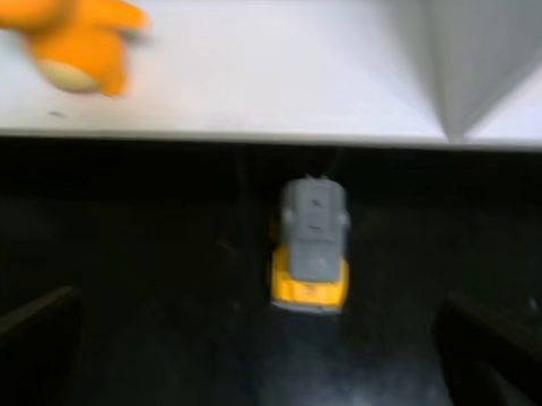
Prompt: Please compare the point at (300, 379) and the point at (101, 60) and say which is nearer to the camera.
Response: point at (101, 60)

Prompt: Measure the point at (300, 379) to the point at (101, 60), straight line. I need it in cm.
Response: 28.8

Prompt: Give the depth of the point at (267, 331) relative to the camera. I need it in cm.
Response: 31.5

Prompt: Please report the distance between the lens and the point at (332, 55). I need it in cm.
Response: 29.4

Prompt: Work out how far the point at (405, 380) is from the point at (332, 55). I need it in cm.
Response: 26.8

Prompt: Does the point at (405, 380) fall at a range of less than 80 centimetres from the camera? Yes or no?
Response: Yes

